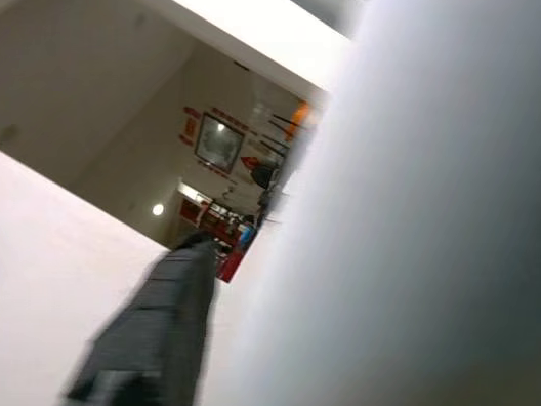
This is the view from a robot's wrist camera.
The surface at (456,333) appears at a camera distance of 7 cm.
The surface at (316,394) appears at a camera distance of 8 cm.
The surface at (152,355) appears at a camera distance of 6 cm.
The surface at (517,191) appears at a camera distance of 7 cm.
